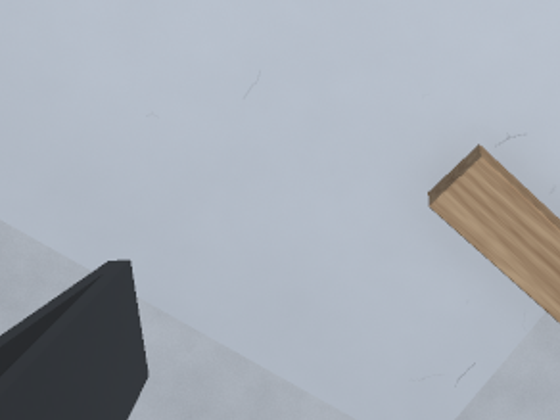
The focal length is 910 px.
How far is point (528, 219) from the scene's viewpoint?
32.5cm

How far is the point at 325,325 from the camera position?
0.37 metres

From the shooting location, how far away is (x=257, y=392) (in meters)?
0.39

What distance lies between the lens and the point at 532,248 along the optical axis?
32.9 cm
